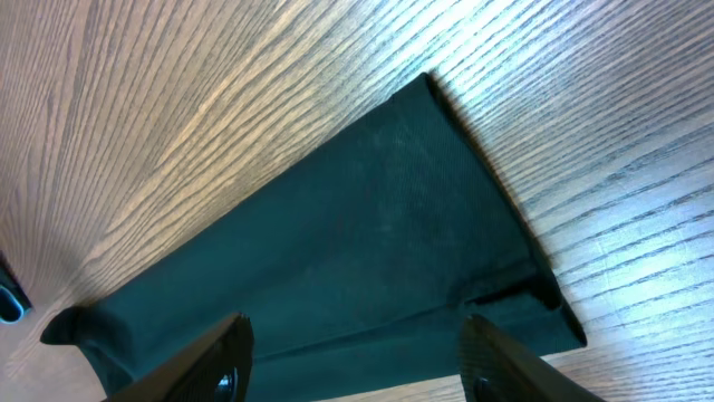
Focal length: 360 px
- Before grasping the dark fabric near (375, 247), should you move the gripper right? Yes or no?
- yes
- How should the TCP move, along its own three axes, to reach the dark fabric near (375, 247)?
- right: 1.3 cm / down: 5.0 cm / forward: 12.1 cm
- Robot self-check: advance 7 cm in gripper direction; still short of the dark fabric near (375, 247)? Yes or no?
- yes
